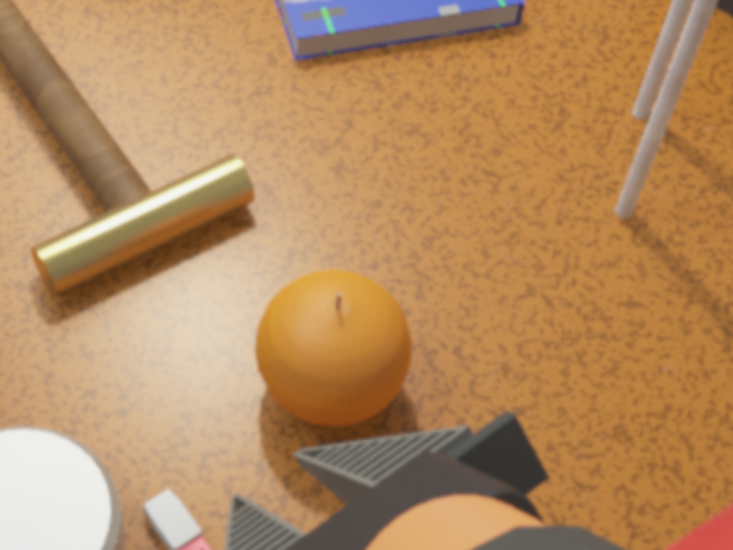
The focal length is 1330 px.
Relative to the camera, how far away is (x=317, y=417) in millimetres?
569

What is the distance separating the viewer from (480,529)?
308mm

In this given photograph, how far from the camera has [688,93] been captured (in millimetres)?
736

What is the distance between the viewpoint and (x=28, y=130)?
2.250 feet

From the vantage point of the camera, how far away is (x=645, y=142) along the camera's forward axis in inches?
25.12

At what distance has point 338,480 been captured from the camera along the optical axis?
42.8 centimetres

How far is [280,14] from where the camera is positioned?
747 millimetres

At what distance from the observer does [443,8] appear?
73.6 centimetres

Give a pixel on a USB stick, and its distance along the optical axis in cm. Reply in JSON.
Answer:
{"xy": [179, 531], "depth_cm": 55.4}
